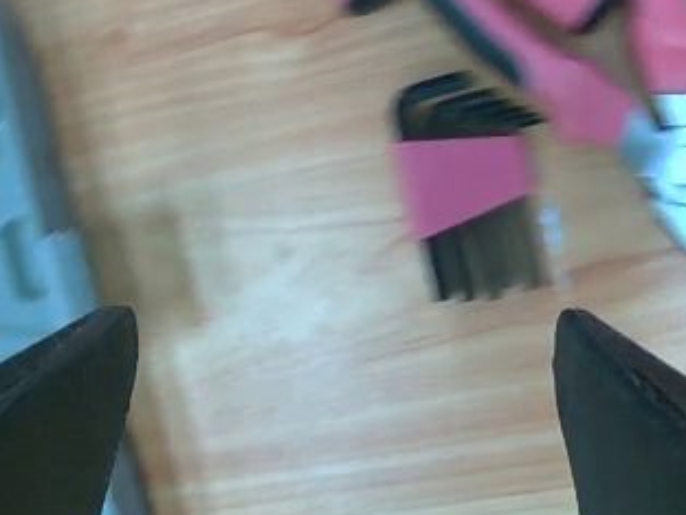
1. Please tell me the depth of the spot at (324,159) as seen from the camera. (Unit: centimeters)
around 25.1 cm
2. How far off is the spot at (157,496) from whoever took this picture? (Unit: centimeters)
around 27.8 cm
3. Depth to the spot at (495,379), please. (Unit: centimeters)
around 24.4 cm
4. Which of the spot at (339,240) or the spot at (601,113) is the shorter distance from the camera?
the spot at (601,113)
